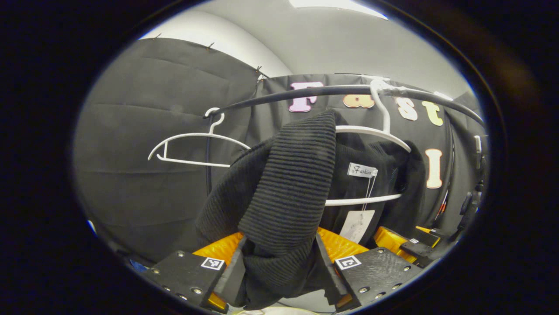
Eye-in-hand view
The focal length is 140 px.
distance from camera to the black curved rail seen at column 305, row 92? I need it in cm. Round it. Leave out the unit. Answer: 23
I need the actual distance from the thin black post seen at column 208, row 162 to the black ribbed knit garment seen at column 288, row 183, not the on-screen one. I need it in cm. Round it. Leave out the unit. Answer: 39
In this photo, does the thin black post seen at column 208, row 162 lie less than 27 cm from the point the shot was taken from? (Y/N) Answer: N.
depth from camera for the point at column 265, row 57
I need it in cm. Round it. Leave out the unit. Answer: 164
